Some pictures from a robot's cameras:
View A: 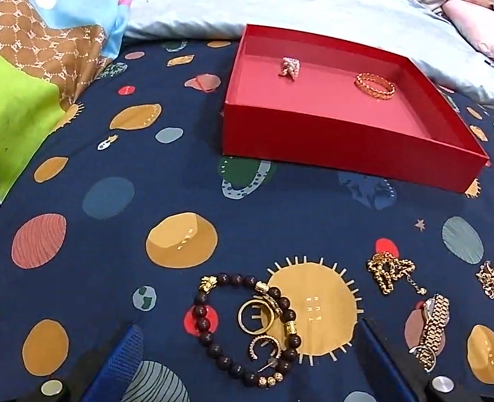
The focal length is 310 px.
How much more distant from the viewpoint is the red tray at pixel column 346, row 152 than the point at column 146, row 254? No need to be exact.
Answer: ~5 cm.
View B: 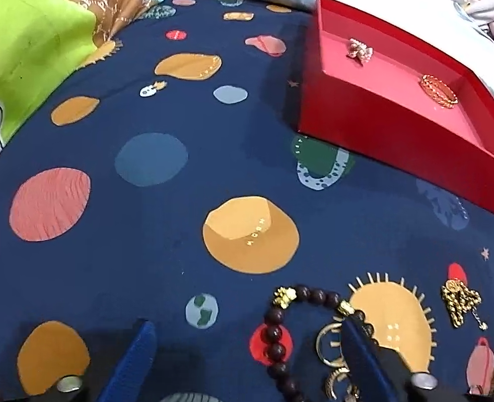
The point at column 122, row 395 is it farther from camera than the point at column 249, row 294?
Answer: No.
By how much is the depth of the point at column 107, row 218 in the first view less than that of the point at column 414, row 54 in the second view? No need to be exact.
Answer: 14 cm.
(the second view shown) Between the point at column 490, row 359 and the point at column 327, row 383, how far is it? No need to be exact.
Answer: ~13 cm.
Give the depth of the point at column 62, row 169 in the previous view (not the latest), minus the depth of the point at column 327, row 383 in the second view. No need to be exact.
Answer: 12 cm.
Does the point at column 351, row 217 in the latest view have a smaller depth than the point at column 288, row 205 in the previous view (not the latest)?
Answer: Yes.
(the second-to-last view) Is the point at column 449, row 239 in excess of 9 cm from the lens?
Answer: Yes.
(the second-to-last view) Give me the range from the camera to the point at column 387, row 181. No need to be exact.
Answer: ~25 cm.
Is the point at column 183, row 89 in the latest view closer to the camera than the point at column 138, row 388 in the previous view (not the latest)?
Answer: No.
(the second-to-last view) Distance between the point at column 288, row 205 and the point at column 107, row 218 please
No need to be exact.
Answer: ~13 cm.
